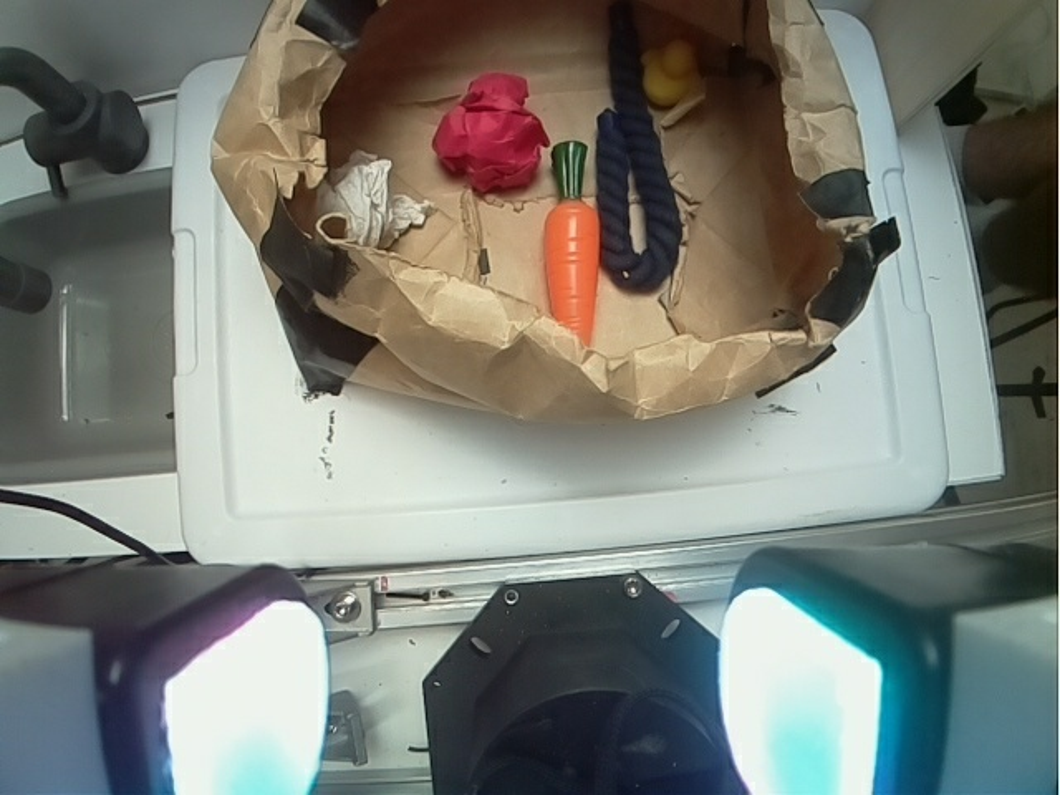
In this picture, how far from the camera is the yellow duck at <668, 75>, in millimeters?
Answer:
285mm.
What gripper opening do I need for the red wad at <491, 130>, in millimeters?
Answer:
50mm.
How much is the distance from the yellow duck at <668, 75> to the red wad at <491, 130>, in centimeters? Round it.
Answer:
11cm.
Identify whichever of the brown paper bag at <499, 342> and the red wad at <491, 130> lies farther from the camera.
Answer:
The red wad.
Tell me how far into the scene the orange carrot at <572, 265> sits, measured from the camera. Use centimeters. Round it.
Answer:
27cm.
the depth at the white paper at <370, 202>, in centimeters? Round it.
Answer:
26cm.
